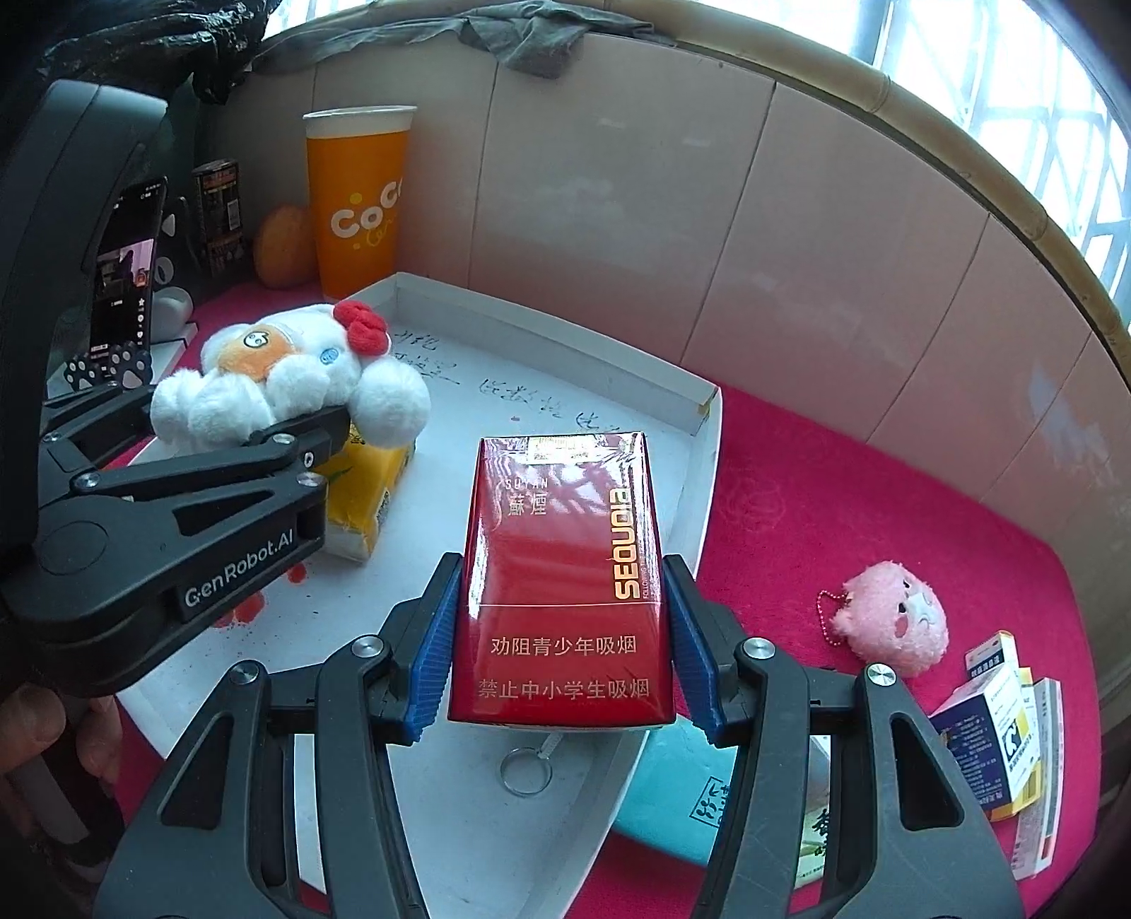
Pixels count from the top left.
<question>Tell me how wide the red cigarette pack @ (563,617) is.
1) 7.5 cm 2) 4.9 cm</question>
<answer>2) 4.9 cm</answer>
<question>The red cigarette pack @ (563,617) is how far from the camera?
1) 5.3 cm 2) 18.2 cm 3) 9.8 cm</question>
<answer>3) 9.8 cm</answer>
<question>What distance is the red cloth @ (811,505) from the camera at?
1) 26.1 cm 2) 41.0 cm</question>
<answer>1) 26.1 cm</answer>
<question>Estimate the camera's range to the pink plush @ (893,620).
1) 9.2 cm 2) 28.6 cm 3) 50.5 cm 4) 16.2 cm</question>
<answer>4) 16.2 cm</answer>
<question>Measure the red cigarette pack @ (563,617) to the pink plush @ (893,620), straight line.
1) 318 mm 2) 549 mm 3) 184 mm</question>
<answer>3) 184 mm</answer>
